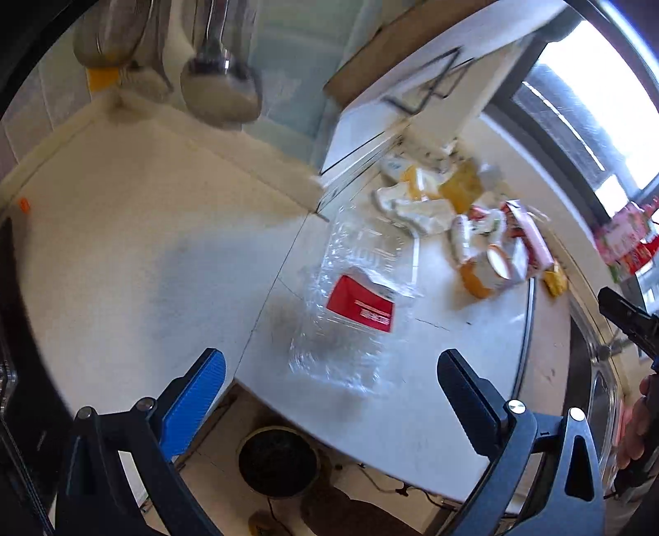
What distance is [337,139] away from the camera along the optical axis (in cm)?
21.1

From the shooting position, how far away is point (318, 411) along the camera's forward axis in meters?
0.188

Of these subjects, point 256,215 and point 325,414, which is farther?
point 256,215

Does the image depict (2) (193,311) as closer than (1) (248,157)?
Yes

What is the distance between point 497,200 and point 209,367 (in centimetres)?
55.0

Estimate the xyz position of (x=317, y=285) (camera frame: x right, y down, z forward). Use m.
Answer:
(-0.010, 0.005, 0.236)

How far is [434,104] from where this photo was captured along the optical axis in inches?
12.26

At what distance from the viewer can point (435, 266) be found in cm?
28.7

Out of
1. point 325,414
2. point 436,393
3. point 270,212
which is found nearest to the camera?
point 325,414

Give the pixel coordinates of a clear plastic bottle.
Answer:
[354, 297]

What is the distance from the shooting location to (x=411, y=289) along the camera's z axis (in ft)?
0.860

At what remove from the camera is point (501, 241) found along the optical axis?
32.3cm

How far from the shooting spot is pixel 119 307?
17.3 cm

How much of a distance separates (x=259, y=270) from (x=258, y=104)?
0.161 metres

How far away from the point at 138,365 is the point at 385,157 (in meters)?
0.399

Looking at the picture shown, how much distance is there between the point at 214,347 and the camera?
0.617 ft

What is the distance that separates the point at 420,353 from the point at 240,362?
168 millimetres

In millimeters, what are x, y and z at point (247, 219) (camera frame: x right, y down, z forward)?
(-82, -61, 245)
